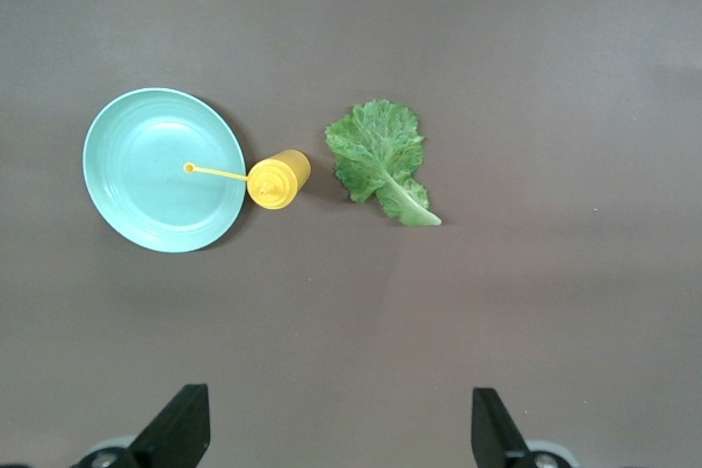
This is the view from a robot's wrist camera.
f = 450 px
Query: How far would my fingertips travel in a straight line to get to the green lettuce leaf? A rough figure will do.
Result: The gap is 411 mm.
Query: Is the yellow squeeze bottle located on the left relative to the gripper in this image?
Result: yes
Query: camera to the yellow squeeze bottle distance pls
A rough figure will do.
Result: Estimated at 415 mm.
